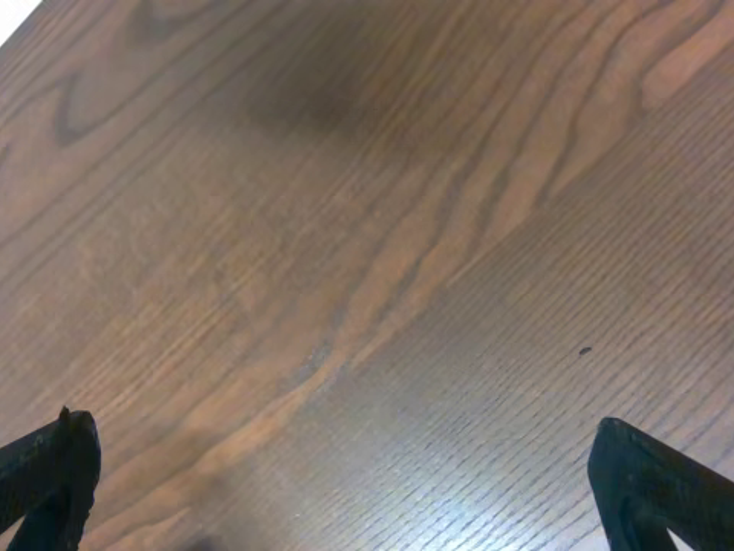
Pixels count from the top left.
how far is it the point at column 187, row 181 to the point at column 471, row 415
[a] 11.8 cm [b] 3.0 cm [c] 23.1 cm [d] 6.0 cm
c
how far is it the point at column 693, row 294 to the point at column 236, row 410
[a] 26.9 cm [b] 15.3 cm
a
how far is it the point at column 424, row 270 to the point at column 72, row 54
[a] 15.0 cm [b] 29.5 cm
b
If I'm looking through this camera, how far away is the point at column 424, row 270?
[a] 29.4 cm [b] 20.3 cm
a
How far away does the point at column 693, row 294 sit from the point where this was shot?
[a] 39.8 cm [b] 58.9 cm [c] 26.9 cm [d] 87.1 cm
c
closer one? the point at column 72, row 54 / the point at column 471, row 415
[a] the point at column 471, row 415 [b] the point at column 72, row 54
a
